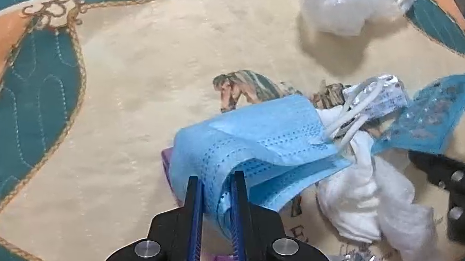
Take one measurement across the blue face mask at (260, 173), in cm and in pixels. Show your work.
Actual size: about 4.5 cm
Endpoints: (228, 111), (278, 208)
Size in the image = sqrt((278 - 228)^2 + (208 - 111)^2) = 109 px
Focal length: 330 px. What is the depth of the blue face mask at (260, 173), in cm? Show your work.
Depth = focal length * actual size / size in the image = 330 * 4.5 / 109 = 13.6 cm
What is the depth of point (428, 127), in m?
0.18
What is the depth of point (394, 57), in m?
0.26
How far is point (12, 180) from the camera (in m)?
0.18
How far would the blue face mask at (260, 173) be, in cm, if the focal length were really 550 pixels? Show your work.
Depth = focal length * actual size / size in the image = 550 * 4.5 / 109 = 22.7 cm
